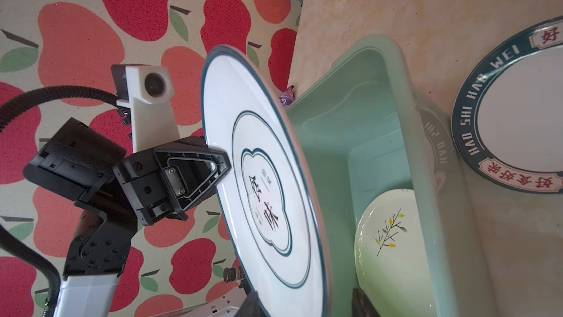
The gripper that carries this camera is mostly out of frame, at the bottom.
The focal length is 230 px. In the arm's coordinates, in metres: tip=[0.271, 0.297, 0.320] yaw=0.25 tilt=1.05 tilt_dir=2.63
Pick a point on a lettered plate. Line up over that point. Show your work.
Lettered plate: pixel (545, 109)
Spot straight below the gripper: (432, 268)
Gap right in the image ≈ 0.061 m
Gap up in the image ≈ 0.152 m
Image right, in the arm's axes = (cos(yaw), sin(yaw)) = (cos(0.25), sin(0.25)) = (0.969, 0.247)
Image up, in the arm's axes = (-sin(yaw), cos(yaw)) = (-0.247, 0.969)
Move = gap right * image right + gap up * image up = 0.061 * (0.969, 0.247) + 0.152 * (-0.247, 0.969) = (0.022, 0.162) m
Target = tip + move = (0.271, 0.297) + (0.022, 0.162) = (0.293, 0.459) m
Distance to move = sqrt(0.022^2 + 0.162^2) = 0.163 m
Lined up already (within 0.02 m)? 0.163 >= 0.02, so no
